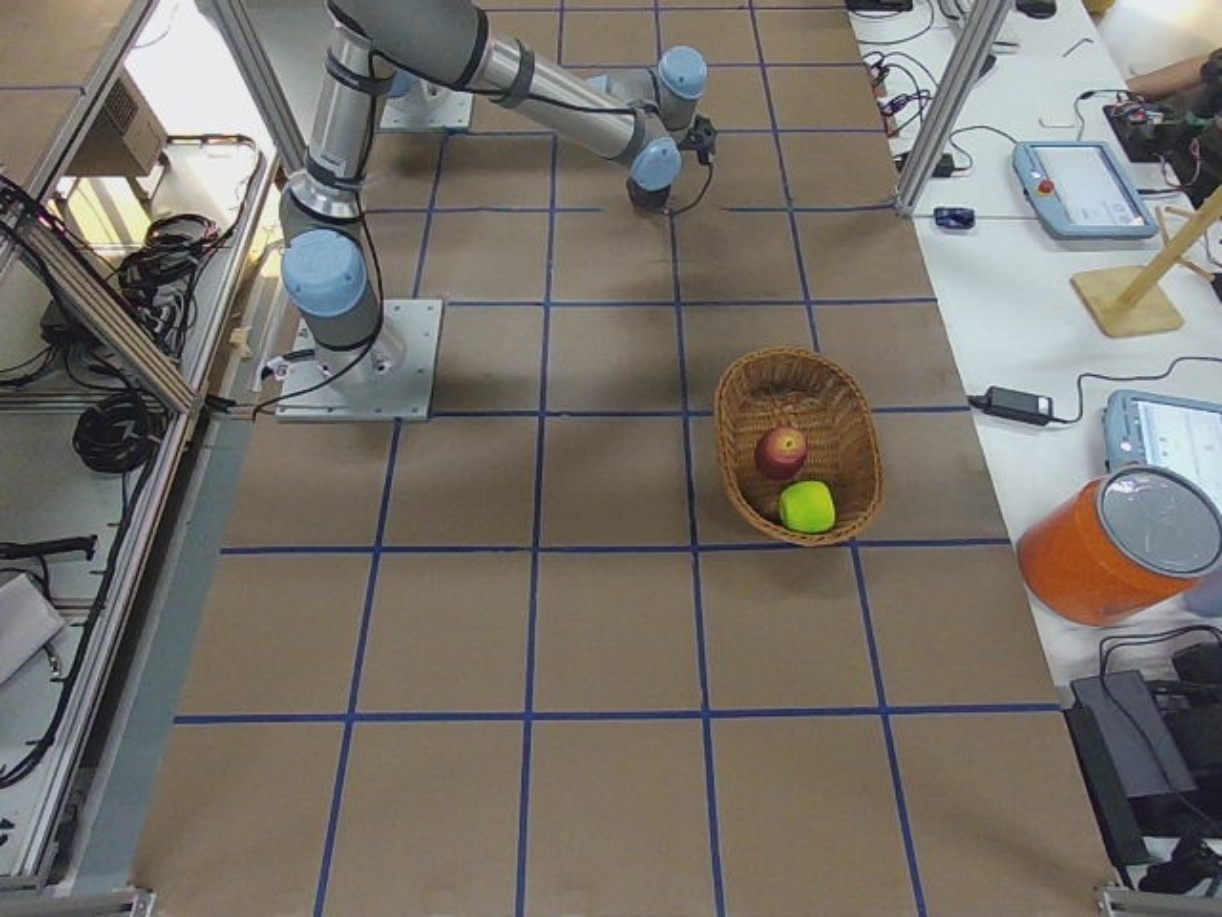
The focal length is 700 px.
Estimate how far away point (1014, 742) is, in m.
0.927
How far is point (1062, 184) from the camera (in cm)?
150.9
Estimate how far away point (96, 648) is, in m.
1.650
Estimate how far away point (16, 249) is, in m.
1.396
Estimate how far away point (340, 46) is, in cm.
91.4
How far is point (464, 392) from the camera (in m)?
1.210
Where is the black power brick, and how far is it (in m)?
(997, 400), 1.261 m
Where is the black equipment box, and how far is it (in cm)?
(1150, 753), 90.1 cm
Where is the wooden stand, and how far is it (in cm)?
(1125, 300), 137.1 cm
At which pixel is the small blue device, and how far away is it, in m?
(944, 216), 1.494 m
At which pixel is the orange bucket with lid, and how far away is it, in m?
(1125, 541), 0.921 m
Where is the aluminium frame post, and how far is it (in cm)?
(978, 41), 110.2 cm
